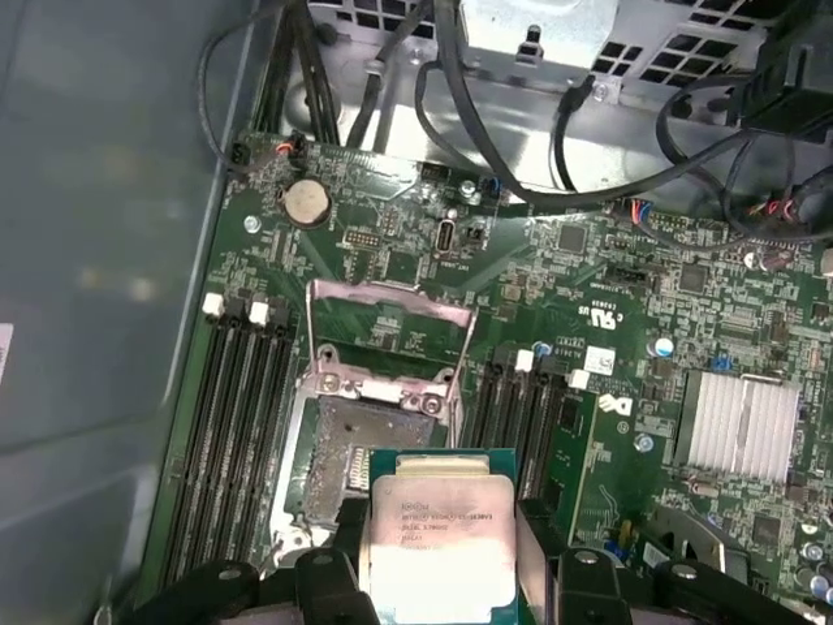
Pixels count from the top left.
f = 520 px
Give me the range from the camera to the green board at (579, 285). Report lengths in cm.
From the viewpoint of this photo, the green board at (579, 285) is 23.7 cm away.
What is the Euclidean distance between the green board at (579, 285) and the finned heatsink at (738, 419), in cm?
Measured point to point, the green board at (579, 285) and the finned heatsink at (738, 419) are 9.0 cm apart.
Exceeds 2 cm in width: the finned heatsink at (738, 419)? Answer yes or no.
Yes
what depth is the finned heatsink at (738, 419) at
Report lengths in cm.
The range from the camera to the finned heatsink at (738, 419) is 22.5 cm.
